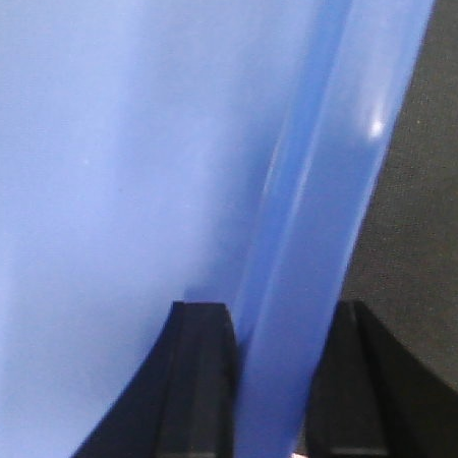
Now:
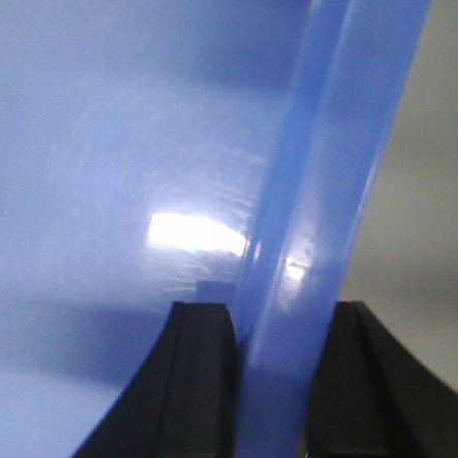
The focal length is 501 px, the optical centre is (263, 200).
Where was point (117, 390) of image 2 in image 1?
[118, 387]
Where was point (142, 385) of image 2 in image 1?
on the gripper
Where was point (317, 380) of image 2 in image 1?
on the gripper
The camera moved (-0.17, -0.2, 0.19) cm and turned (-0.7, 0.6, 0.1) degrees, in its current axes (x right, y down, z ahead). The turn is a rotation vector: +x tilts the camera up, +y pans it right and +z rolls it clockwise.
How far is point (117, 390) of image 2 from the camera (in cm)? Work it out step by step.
Match in image 1: (118, 387)
Lens distortion: small
With the camera's turn undone = (118, 387) rotated by (0.7, -0.6, -0.1) degrees = (113, 381)
Disparity in y = 381 - 390 = -9 px, too small to triangulate
Estimated depth ≈ 15.9 cm
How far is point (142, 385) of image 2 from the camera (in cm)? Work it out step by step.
Match in image 1: it moves with the camera, so can't triangulate
Estimated depth ≈ 8.0 cm
